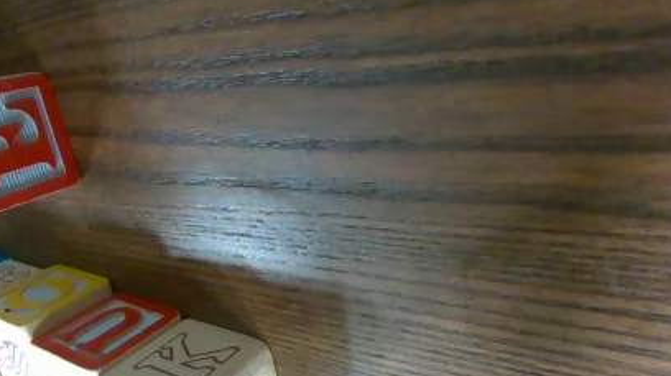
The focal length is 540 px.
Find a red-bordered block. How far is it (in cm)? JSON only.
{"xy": [109, 329], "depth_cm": 14.1}
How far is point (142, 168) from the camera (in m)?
0.131
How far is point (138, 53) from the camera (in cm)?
11.4
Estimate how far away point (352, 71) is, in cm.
8.7
